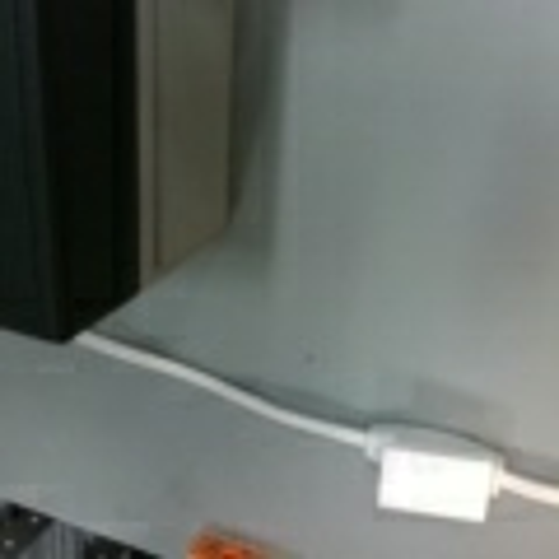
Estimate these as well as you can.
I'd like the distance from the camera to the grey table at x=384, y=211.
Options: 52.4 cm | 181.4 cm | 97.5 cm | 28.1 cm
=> 28.1 cm
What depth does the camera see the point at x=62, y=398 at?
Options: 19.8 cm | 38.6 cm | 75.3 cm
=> 38.6 cm
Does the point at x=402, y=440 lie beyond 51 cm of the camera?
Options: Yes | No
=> No
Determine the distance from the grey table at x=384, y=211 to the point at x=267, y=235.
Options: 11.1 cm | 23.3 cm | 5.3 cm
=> 5.3 cm
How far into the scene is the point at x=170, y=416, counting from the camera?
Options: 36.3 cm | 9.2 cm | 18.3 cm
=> 36.3 cm
